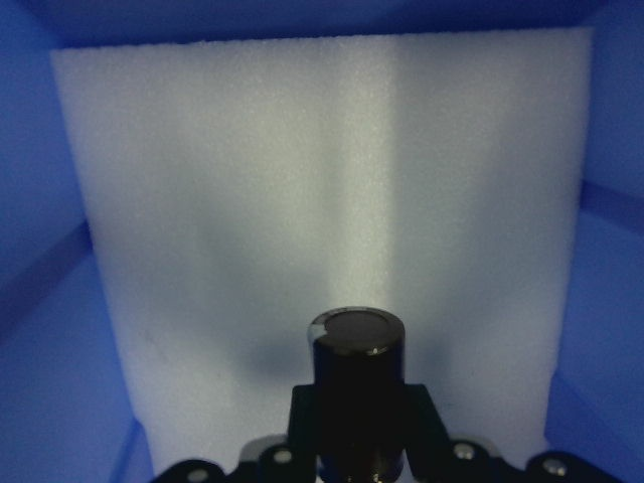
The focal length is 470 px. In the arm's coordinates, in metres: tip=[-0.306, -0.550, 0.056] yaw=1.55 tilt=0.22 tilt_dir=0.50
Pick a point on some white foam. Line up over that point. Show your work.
White foam: pixel (303, 170)
Where the gripper would land: (359, 413)
Error right in the picture ≈ -0.014 m
Error up in the picture ≈ 0.078 m
Picture right, in the arm's axes = (cos(yaw), sin(yaw)) = (cos(1.55), sin(1.55)) = (0.021, 1.000)
Picture up, in the arm's axes = (-sin(yaw), cos(yaw)) = (-1.000, 0.021)
Move = error right × picture right + error up × picture up = -0.014 × (0.021, 1.000) + 0.078 × (-1.000, 0.021) = (-0.078, -0.012) m
New position = tip + move = (-0.306, -0.550) + (-0.078, -0.012) = (-0.384, -0.562) m
Length of the move = √((-0.078)² + (-0.012)²) = 0.079 m
Already lined up (within 0.02 m)? 0.079 ≥ 0.02, so no
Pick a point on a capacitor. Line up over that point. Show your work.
Capacitor: pixel (356, 367)
Where the gripper would land: (359, 413)
Error right in the picture ≈ -0.004 m
Error up in the picture ≈ 0.028 m
Picture right, in the arm's axes = (cos(yaw), sin(yaw)) = (cos(1.55), sin(1.55)) = (0.021, 1.000)
Picture up, in the arm's axes = (-sin(yaw), cos(yaw)) = (-1.000, 0.021)
Move = error right × picture right + error up × picture up = -0.004 × (0.021, 1.000) + 0.028 × (-1.000, 0.021) = (-0.028, -0.003) m
New position = tip + move = (-0.306, -0.550) + (-0.028, -0.003) = (-0.334, -0.553) m
Length of the move = √((-0.028)² + (-0.003)²) = 0.028 m
Already lined up (within 0.02 m)? 0.028 ≥ 0.02, so no
